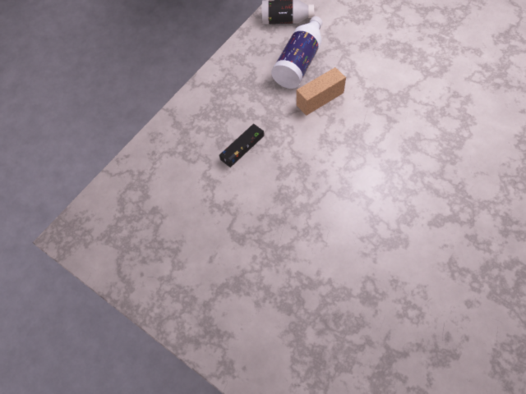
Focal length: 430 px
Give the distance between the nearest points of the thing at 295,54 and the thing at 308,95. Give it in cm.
2.5
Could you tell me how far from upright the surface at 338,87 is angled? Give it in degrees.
1
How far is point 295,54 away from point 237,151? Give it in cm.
25.1
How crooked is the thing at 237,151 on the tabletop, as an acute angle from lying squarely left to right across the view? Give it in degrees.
47
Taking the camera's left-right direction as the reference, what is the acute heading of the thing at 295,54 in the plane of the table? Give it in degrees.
65
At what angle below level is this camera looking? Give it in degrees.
63
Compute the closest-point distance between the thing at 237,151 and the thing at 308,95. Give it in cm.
10.3
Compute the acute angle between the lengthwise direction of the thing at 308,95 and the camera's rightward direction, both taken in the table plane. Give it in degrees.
34
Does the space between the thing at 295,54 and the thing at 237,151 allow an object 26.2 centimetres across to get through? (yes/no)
no
